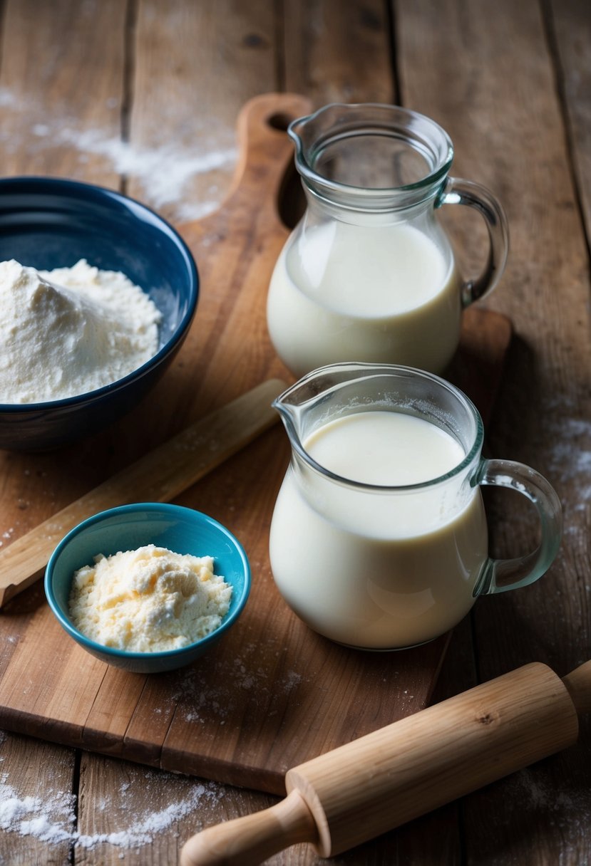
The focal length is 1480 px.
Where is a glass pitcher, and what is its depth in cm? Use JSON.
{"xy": [392, 506], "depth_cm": 73.7}
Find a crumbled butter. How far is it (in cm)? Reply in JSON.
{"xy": [147, 598], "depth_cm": 74.6}
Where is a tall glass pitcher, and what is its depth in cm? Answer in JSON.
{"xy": [376, 244], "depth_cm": 86.1}
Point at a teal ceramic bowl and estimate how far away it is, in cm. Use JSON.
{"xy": [139, 535], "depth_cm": 80.6}
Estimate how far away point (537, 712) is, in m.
0.738
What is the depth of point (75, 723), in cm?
74.9
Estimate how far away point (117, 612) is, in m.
0.748
